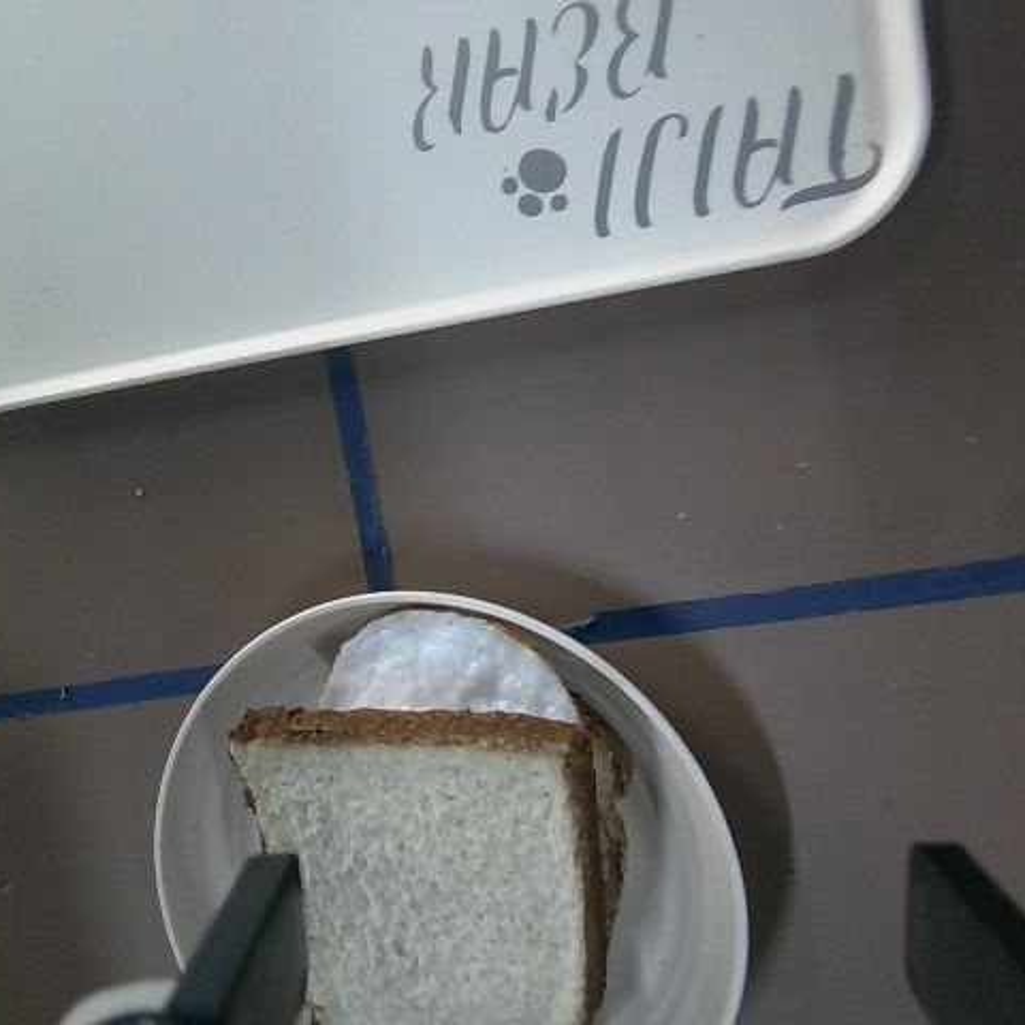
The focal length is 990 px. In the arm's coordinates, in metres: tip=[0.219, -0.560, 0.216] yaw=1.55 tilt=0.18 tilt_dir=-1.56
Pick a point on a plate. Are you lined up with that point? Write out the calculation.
Plate: at (680, 944)
Going straight down, the gripper lands at: (652, 632)
Gap right in the picture ≈ 0.009 m
Gap up in the picture ≈ -0.100 m
Picture right, in the arm's axes = (cos(yaw), sin(yaw)) = (cos(1.55), sin(1.55)) = (0.021, 1.000)
Picture up, in the arm's axes = (-sin(yaw), cos(yaw)) = (-1.000, 0.021)
Move = gap right × picture right + gap up × picture up = 0.009 × (0.021, 1.000) + (-0.100) × (-1.000, 0.021) = (0.100, 0.007) m
Target = tip + move = (0.219, -0.560) + (0.100, 0.007) = (0.319, -0.553) m
Distance to move = √(0.100² + 0.007²) = 0.100 m
Lined up (within 0.02 m)? 0.100 ≥ 0.02, so no
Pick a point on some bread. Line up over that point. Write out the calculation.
Bread: at (458, 842)
Going straight down, the gripper lands at: (652, 632)
Gap right in the picture ≈ -0.052 m
Gap up in the picture ≈ -0.049 m
Picture right, in the arm's axes = (cos(yaw), sin(yaw)) = (cos(1.55), sin(1.55)) = (0.021, 1.000)
Picture up, in the arm's axes = (-sin(yaw), cos(yaw)) = (-1.000, 0.021)
Move = gap right × picture right + gap up × picture up = -0.052 × (0.021, 1.000) + (-0.049) × (-1.000, 0.021) = (0.048, -0.053) m
Target = tip + move = (0.219, -0.560) + (0.048, -0.053) = (0.267, -0.613) m
Distance to move = √(0.048² + (-0.053)²) = 0.072 m
Already lined up (within 0.02 m)? 0.072 ≥ 0.02, so no
